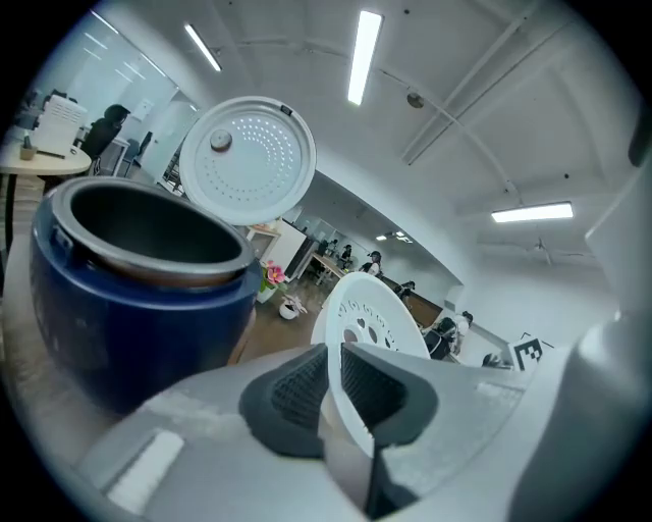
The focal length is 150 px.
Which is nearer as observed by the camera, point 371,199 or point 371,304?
point 371,304

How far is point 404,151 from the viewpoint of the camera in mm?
2299

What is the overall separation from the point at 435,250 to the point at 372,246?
2139mm

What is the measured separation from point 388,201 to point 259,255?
8.514ft

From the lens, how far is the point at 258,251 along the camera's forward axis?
2.604m

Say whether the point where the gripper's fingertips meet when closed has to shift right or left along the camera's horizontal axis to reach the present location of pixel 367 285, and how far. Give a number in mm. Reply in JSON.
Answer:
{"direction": "right", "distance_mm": 38}

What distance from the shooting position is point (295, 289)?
9.617ft

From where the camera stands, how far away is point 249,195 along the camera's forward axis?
0.716 feet

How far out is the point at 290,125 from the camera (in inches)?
8.27

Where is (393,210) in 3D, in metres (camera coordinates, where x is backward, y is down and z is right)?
(-2.695, -1.063, 1.176)

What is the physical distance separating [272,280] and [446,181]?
3.700m

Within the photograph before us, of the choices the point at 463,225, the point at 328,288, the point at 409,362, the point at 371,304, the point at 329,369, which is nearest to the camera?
the point at 409,362

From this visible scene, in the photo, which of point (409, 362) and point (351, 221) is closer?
point (409, 362)

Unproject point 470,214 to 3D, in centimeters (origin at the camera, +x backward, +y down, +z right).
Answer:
(-216.1, -95.2, 252.6)

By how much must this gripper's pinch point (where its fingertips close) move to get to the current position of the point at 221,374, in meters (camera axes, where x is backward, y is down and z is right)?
(0.055, -0.002, -0.060)

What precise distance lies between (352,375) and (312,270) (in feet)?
14.473

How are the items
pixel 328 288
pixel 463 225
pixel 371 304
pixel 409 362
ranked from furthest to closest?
1. pixel 328 288
2. pixel 463 225
3. pixel 371 304
4. pixel 409 362

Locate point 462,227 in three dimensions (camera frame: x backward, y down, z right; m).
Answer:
(-2.472, -0.775, 2.594)

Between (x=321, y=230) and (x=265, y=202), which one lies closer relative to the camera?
(x=265, y=202)

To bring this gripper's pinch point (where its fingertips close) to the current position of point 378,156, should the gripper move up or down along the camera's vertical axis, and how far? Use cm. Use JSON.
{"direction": "up", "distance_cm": 212.0}

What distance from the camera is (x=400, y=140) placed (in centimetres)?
221.4

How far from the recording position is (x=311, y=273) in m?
4.479

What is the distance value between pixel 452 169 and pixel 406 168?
100.3cm

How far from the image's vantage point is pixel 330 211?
4299 millimetres

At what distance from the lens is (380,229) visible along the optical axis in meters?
4.498

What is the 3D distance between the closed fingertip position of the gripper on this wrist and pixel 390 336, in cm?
13.0

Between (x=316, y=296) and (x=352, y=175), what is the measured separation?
249.7cm
